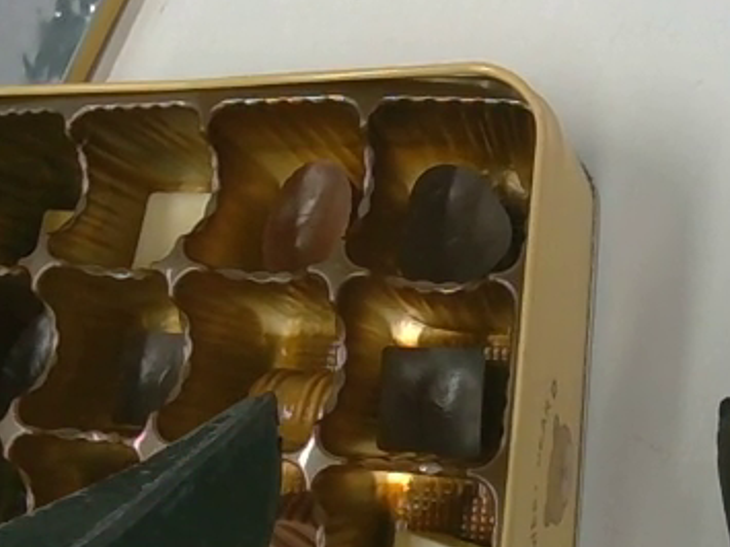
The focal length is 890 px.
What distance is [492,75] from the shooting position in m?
0.198

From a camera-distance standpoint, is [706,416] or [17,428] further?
[17,428]

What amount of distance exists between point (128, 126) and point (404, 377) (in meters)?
0.102

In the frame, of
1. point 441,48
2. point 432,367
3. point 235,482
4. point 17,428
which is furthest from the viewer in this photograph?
point 441,48

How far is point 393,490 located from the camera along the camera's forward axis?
0.718ft

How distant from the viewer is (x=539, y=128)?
19.0cm

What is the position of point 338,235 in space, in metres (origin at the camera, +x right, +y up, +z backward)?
(-0.006, 0.009, -0.222)

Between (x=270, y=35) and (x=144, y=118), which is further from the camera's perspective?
(x=270, y=35)

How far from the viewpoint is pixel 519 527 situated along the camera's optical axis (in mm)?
180

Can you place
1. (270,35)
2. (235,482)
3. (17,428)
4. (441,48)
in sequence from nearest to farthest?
(235,482) → (17,428) → (441,48) → (270,35)

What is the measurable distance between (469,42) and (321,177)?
0.069 metres

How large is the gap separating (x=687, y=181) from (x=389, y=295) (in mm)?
86

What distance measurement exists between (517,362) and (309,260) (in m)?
0.068

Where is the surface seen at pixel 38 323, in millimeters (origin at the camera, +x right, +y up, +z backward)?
(-91, -15, -268)

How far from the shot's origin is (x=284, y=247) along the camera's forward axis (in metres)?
0.233

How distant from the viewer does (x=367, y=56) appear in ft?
0.918

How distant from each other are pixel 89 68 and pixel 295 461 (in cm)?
18.1

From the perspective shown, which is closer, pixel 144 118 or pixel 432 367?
pixel 432 367

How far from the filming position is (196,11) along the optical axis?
1.023ft

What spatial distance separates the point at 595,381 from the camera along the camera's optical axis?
22.9cm

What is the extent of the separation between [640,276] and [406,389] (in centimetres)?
7.0

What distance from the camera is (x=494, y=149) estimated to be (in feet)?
0.704

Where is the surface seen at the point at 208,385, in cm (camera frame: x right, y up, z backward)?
(-3.8, -2.8, -23.2)
